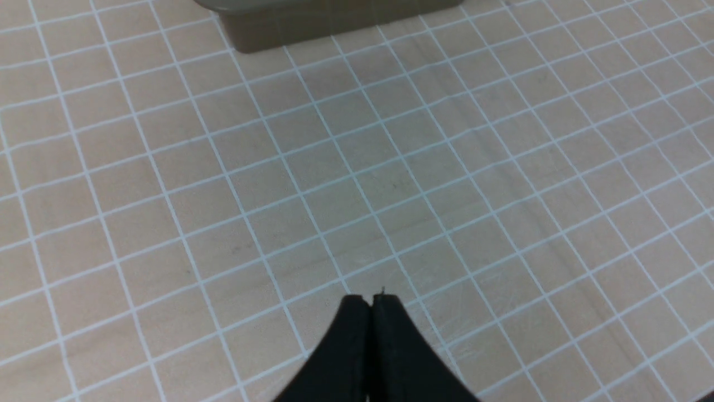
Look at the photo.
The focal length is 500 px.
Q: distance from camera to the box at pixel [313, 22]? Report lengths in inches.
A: 17 inches.
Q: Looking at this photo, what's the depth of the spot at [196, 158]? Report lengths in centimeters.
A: 40 centimeters.
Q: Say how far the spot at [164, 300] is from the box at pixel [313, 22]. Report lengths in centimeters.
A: 26 centimeters.
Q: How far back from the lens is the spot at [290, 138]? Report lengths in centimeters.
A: 42 centimeters.
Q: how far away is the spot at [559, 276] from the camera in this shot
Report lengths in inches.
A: 16 inches.
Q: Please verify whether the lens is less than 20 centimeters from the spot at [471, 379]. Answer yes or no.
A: No.
